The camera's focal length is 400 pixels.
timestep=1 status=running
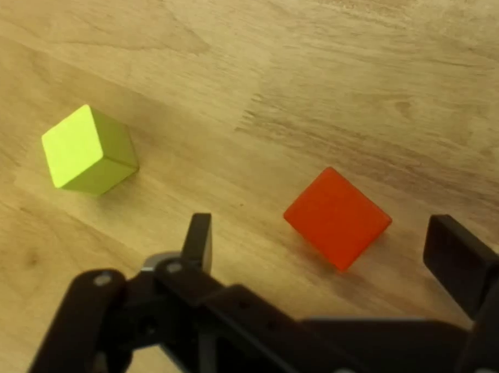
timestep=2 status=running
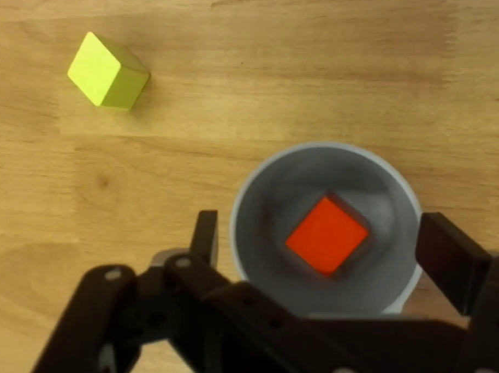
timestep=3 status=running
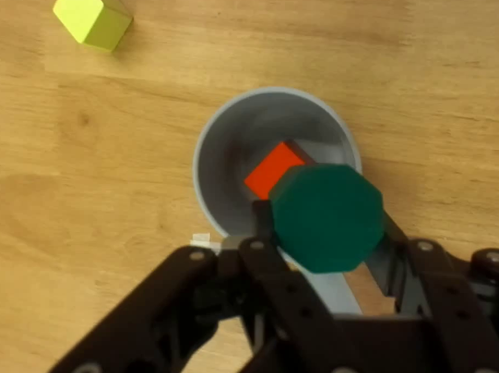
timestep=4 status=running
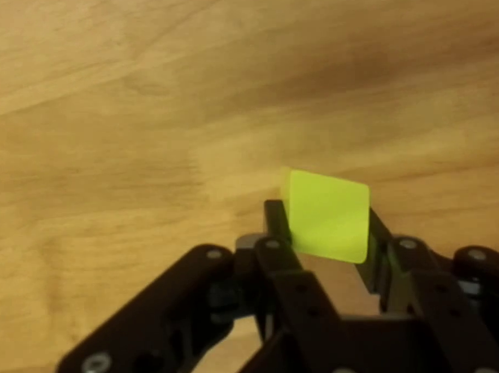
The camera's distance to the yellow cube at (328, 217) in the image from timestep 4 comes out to 146 millimetres.
